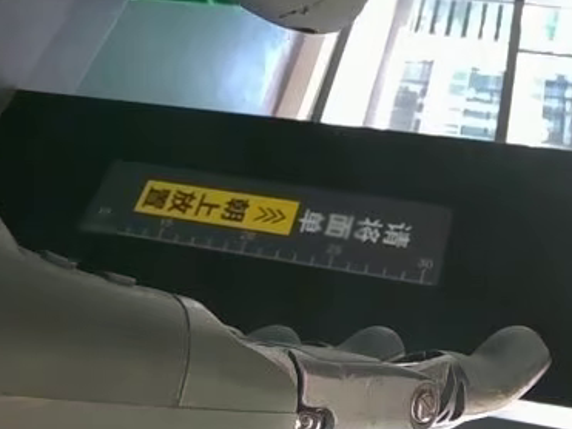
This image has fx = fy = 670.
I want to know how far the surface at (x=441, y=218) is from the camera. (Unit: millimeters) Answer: About 312mm from the camera.
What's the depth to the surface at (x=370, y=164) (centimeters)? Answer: It's roughly 33.3cm from the lens.
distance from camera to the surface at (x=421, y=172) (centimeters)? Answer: It's 32.6cm away.
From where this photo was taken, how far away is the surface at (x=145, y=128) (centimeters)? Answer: About 37.2cm.
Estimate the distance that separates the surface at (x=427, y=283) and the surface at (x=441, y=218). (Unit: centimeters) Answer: Somewhere around 3.5cm.
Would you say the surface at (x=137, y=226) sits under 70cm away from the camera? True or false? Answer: true
